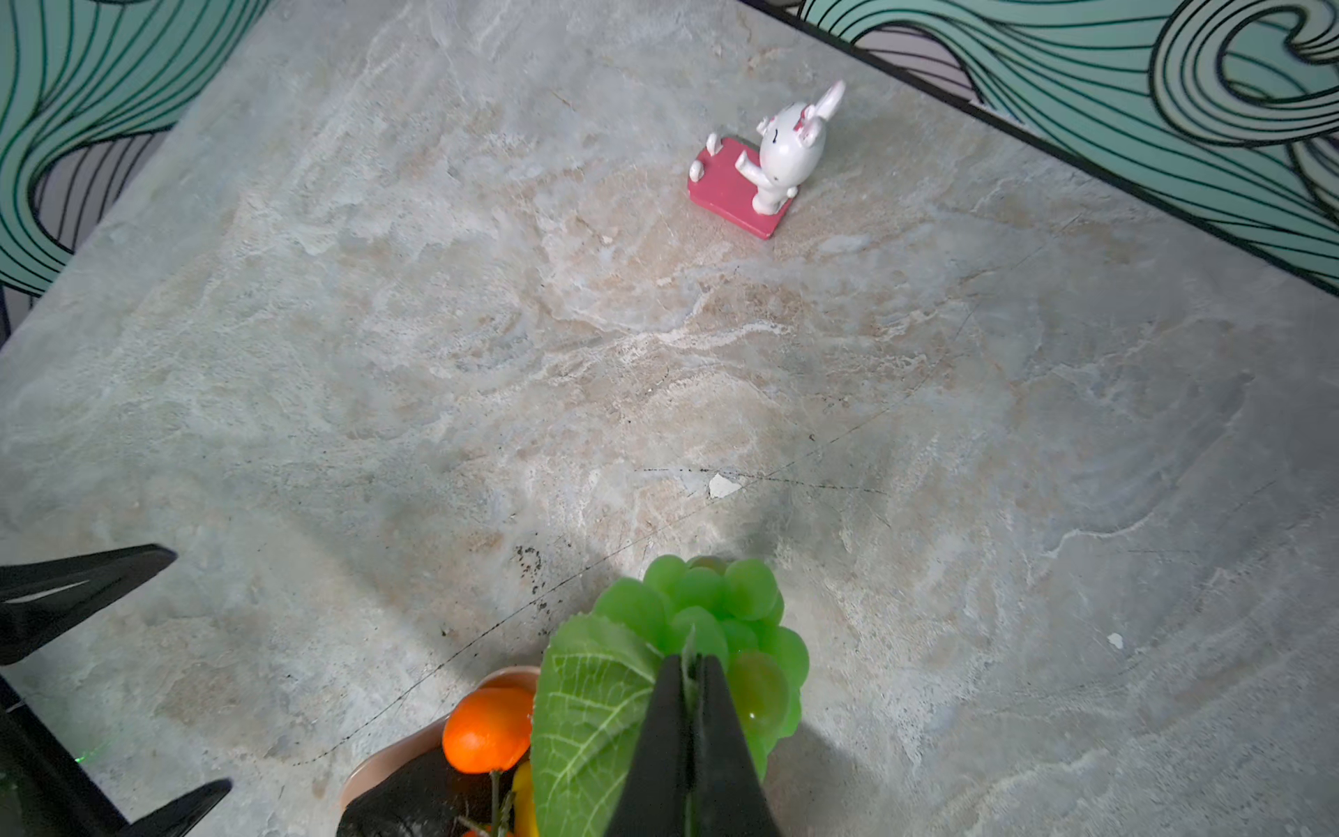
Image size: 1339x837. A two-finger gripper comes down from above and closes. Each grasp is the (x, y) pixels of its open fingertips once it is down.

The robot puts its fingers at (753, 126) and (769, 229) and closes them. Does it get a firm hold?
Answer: No

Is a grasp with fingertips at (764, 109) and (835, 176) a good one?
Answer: Yes

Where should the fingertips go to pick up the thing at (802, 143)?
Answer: [[748, 119], [840, 172]]

